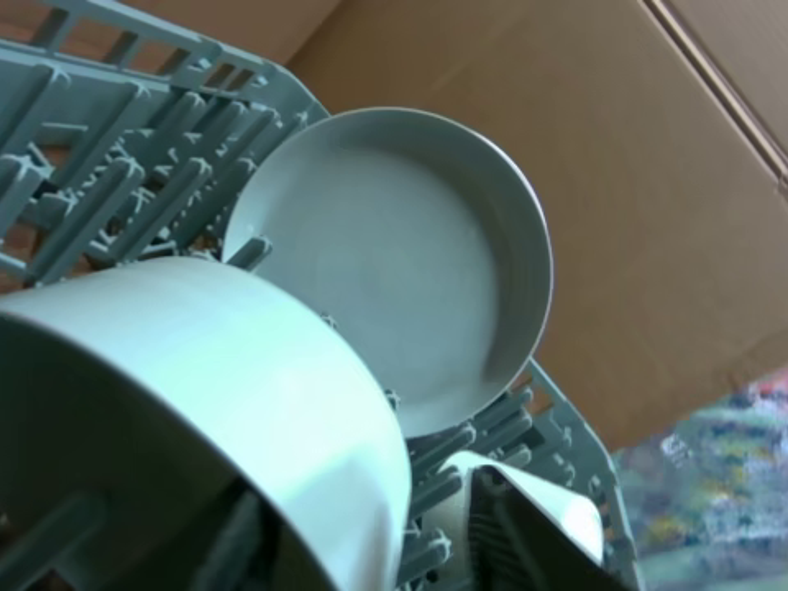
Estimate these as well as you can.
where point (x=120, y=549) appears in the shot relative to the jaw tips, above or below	Below.
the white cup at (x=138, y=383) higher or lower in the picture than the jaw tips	Higher.
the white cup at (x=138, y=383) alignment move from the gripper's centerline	Left: 0.033 metres / up: 0.028 metres.
